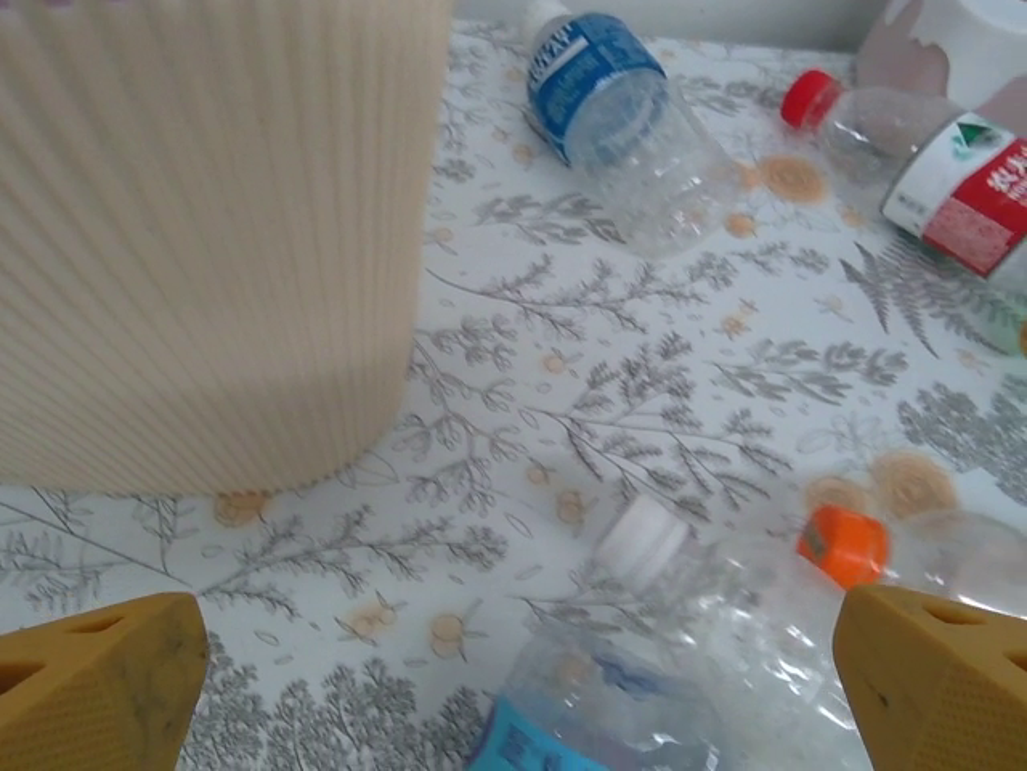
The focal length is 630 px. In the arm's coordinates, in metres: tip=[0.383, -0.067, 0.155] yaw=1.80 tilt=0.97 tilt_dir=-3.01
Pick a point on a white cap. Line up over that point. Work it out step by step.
White cap: pixel (639, 545)
Where the gripper would land: (461, 695)
Offset right in the image ≈ 0.055 m
Offset up in the image ≈ 0.043 m
Image right, in the arm's axes = (cos(yaw), sin(yaw)) = (cos(1.80), sin(1.80)) = (-0.227, 0.974)
Image up, in the arm's axes = (-sin(yaw), cos(yaw)) = (-0.974, -0.227)
Move = offset right × image right + offset up × image up = 0.055 × (-0.227, 0.974) + 0.043 × (-0.974, -0.227) = (-0.054, 0.044) m
Target = tip + move = (0.383, -0.067) + (-0.054, 0.044) = (0.329, -0.023) m
Distance to move = √((-0.054)² + 0.044²) = 0.070 m
Lined up before moving (within 0.02 m)? 0.070 ≥ 0.02, so no
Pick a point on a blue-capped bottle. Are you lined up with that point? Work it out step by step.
Blue-capped bottle: pixel (604, 103)
Where the gripper would land: (461, 695)
Offset right in the image ≈ 0.057 m
Offset up in the image ≈ 0.252 m
Image right, in the arm's axes = (cos(yaw), sin(yaw)) = (cos(1.80), sin(1.80)) = (-0.227, 0.974)
Image up, in the arm's axes = (-sin(yaw), cos(yaw)) = (-0.974, -0.227)
Move = offset right × image right + offset up × image up = 0.057 × (-0.227, 0.974) + 0.252 × (-0.974, -0.227) = (-0.258, -0.002) m
Target = tip + move = (0.383, -0.067) + (-0.258, -0.002) = (0.125, -0.069) m
Distance to move = √((-0.258)² + (-0.002)²) = 0.258 m
Lined up (within 0.02 m)? 0.258 ≥ 0.02, so no
